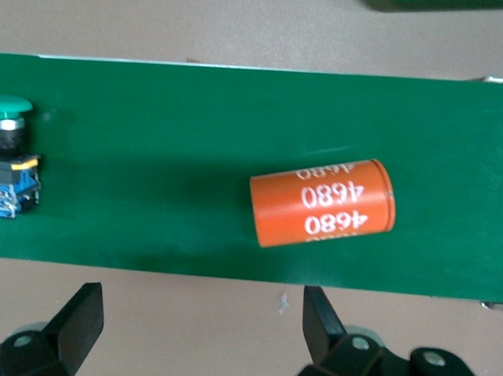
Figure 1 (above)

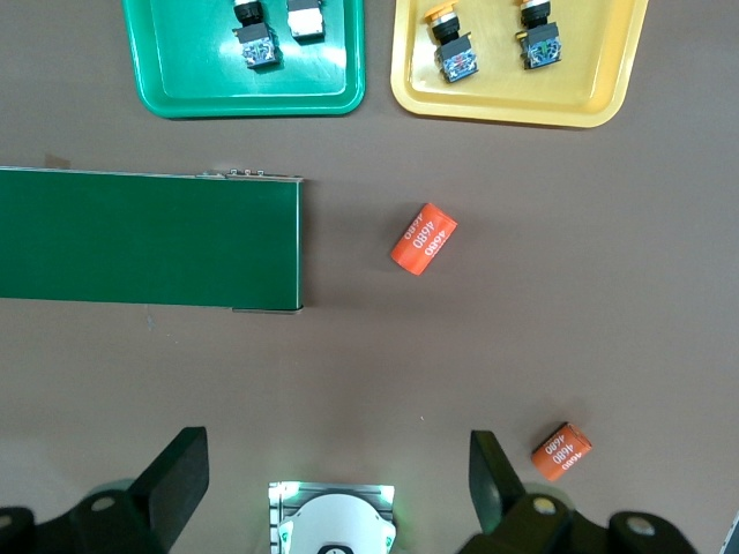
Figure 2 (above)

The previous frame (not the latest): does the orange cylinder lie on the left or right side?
Right.
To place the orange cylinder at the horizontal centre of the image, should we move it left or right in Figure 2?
Left.
